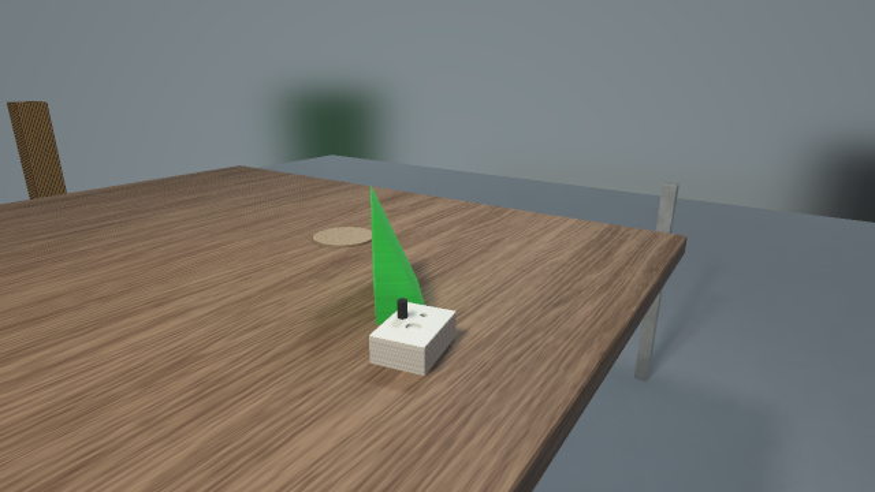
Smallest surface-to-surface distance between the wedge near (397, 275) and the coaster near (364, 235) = 13.5 cm
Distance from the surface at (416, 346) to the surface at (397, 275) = 9.7 cm
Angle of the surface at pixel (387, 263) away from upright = 0 deg
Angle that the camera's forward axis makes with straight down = 72 deg
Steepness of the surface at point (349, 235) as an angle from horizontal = 0 deg
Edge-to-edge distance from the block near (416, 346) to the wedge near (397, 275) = 0.9 cm
